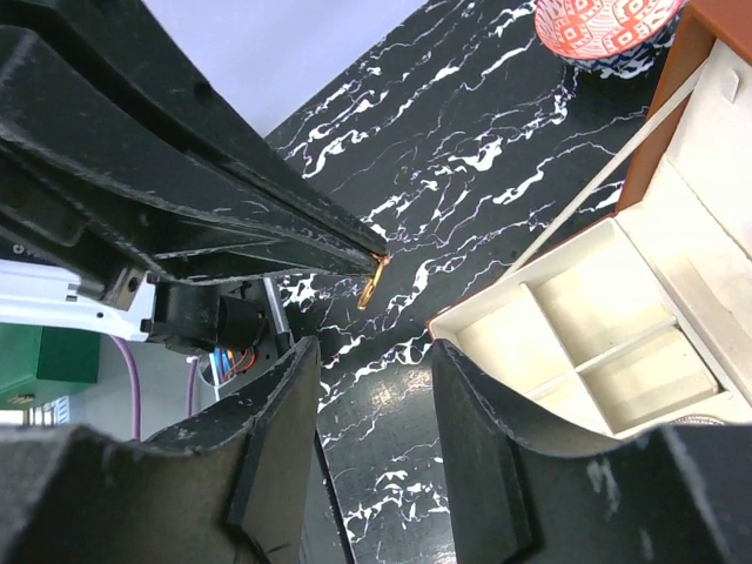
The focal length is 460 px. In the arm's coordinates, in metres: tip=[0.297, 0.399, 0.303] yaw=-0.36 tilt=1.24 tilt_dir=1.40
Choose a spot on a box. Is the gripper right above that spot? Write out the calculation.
Box: at (623, 329)
Where the gripper would land: (546, 403)
Gap right in the image ≈ 0.068 m
Gap up in the image ≈ 0.053 m
Image right, in the arm's axes = (cos(yaw), sin(yaw)) = (cos(-0.36), sin(-0.36)) = (0.936, -0.352)
Image up, in the arm's axes = (-sin(yaw), cos(yaw)) = (0.352, 0.936)
Move = gap right · image right + gap up · image up = 0.068 · (0.936, -0.352) + 0.053 · (0.352, 0.936) = (0.082, 0.026) m
Goal = tip + move = (0.297, 0.399) + (0.082, 0.026) = (0.379, 0.425) m
Distance to move = √(0.082² + 0.026²) = 0.086 m
Lined up (within 0.02 m)? 0.086 ≥ 0.02, so no
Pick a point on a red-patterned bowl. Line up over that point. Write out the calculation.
Red-patterned bowl: at (593, 34)
Where the gripper would land: (546, 403)
Gap right in the image ≈ 0.089 m
Gap up in the image ≈ 0.333 m
Image right, in the arm's axes = (cos(yaw), sin(yaw)) = (cos(-0.36), sin(-0.36)) = (0.936, -0.352)
Image up, in the arm's axes = (-sin(yaw), cos(yaw)) = (0.352, 0.936)
Move = gap right · image right + gap up · image up = 0.089 · (0.936, -0.352) + 0.333 · (0.352, 0.936) = (0.201, 0.280) m
Goal = tip + move = (0.297, 0.399) + (0.201, 0.280) = (0.498, 0.679) m
Distance to move = √(0.201² + 0.280²) = 0.345 m
Lined up to begin with (within 0.02 m)? 0.345 ≥ 0.02, so no
